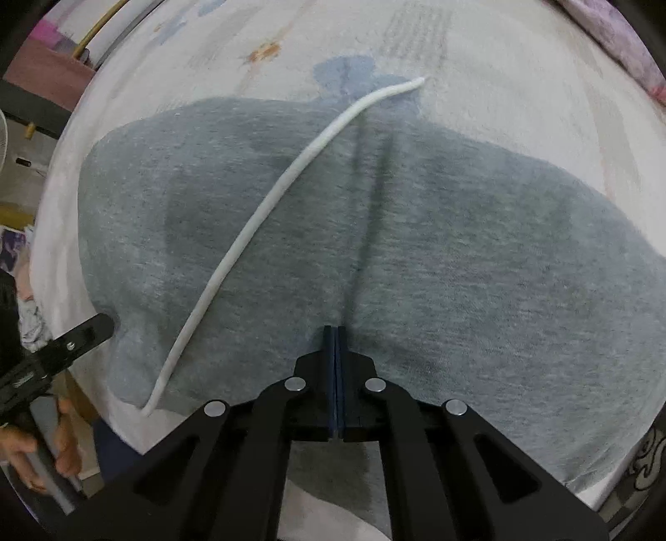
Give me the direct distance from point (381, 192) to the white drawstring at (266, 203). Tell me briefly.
That's roughly 5.2 cm.
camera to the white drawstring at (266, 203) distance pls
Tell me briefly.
About 11.2 cm from the camera.
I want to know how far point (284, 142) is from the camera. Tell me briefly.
The camera is 11.5 cm from point (284, 142).
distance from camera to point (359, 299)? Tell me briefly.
Depth: 10.7 cm.
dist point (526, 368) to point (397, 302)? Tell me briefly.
Just about 7.8 cm.
